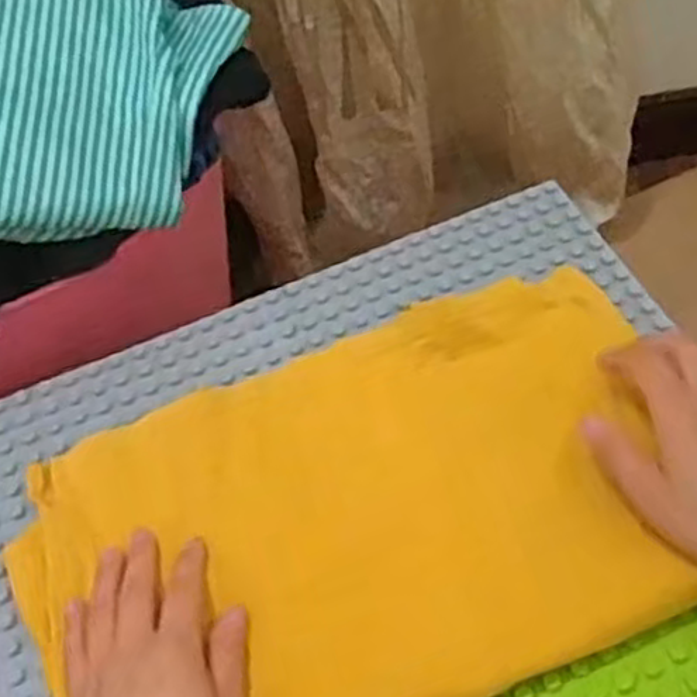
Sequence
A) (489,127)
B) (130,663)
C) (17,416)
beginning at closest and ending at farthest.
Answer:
(130,663), (17,416), (489,127)

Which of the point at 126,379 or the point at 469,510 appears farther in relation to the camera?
the point at 126,379

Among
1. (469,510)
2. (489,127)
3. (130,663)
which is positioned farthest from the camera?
(489,127)

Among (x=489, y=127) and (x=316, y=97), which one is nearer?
(x=316, y=97)

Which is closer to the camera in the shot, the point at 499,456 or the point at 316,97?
the point at 499,456

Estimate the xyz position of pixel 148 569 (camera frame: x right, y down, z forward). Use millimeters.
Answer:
(-109, 120, 541)

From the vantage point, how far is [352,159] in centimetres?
88.6

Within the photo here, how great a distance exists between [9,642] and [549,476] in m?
0.314

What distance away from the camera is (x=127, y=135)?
0.603 m

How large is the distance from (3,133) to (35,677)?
1.044 ft

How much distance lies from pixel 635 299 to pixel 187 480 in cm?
31.1

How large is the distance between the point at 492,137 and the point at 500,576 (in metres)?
0.599

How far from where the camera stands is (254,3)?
2.611 ft

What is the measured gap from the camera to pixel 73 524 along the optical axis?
1.865ft

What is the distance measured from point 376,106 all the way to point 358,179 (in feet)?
0.284

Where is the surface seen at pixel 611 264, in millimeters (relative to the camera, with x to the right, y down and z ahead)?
(183, -59, 640)

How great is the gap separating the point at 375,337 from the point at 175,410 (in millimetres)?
135

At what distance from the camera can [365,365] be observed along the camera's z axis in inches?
23.87

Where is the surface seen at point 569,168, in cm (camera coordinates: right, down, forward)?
(22.3, -18.1, 92.1)

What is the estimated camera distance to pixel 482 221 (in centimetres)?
67.5

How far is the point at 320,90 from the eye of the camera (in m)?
0.819

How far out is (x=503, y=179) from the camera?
40.99 inches

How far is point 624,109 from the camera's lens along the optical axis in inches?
34.41
